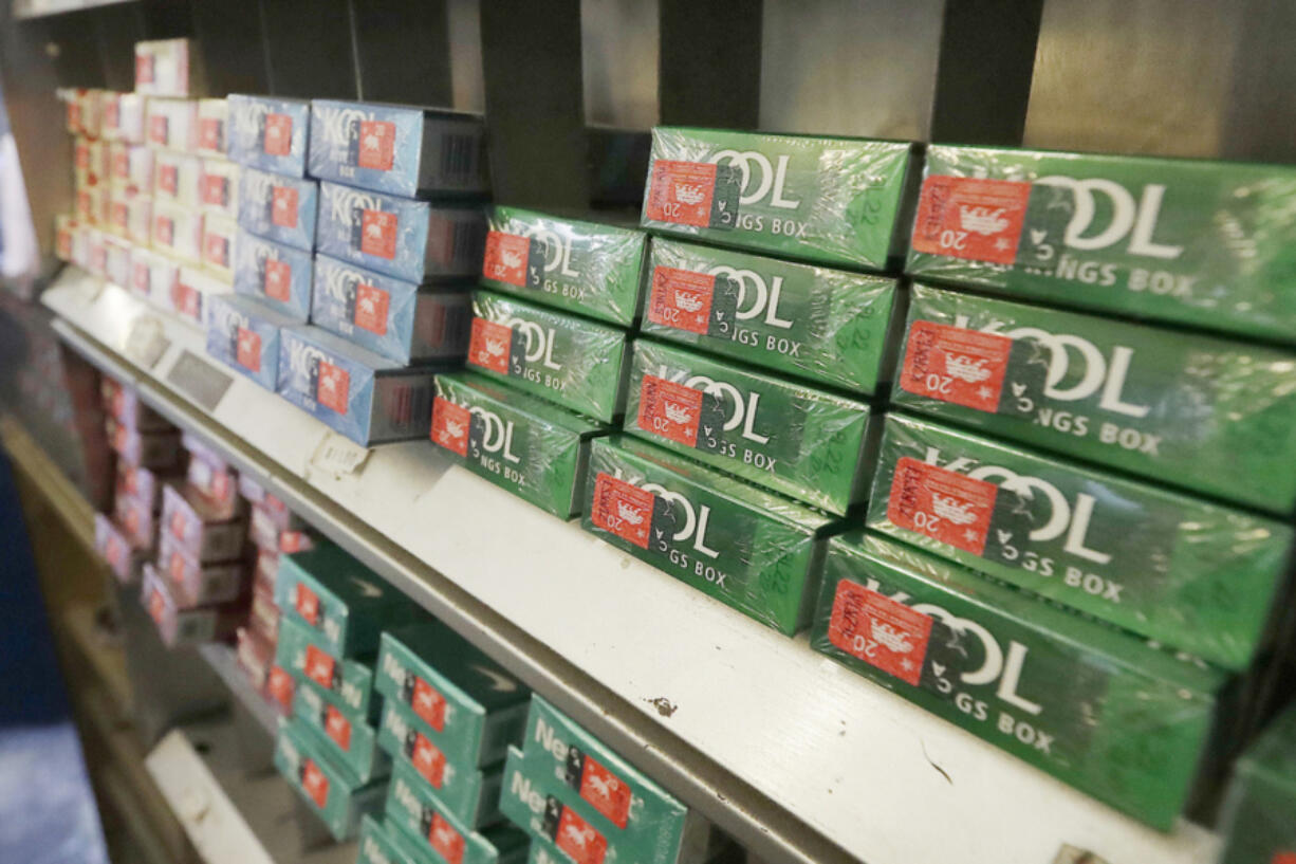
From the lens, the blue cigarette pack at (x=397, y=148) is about 33.9 centimeters away.
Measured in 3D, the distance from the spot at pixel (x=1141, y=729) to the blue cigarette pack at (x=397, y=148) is 25.0 centimeters.
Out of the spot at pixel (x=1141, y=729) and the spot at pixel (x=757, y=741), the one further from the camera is the spot at pixel (x=757, y=741).
